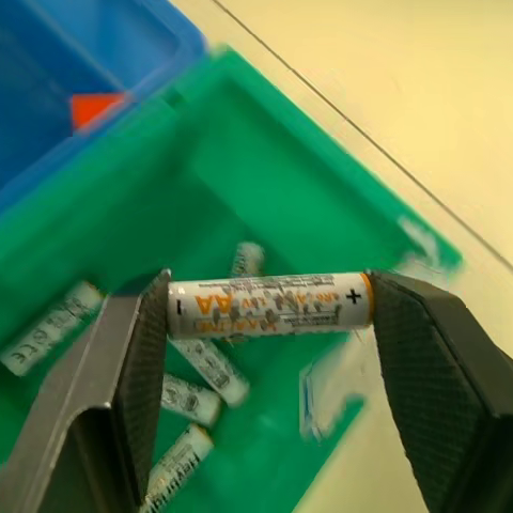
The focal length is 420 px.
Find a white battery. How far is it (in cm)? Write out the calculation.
Pixel: (308, 304)
Opposite edges: (269, 277), (271, 335)
Span in pixels = √((271 - 269)² + (335 - 277)²) = 58 px
Actual span ≈ 1.3 cm
Distance from the camera = focal length · actual span / span in pixels = 420 · 1.3 / 58 = 9.4 cm
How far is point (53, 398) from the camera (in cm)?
6.1
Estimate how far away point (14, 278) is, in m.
0.143
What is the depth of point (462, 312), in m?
0.071
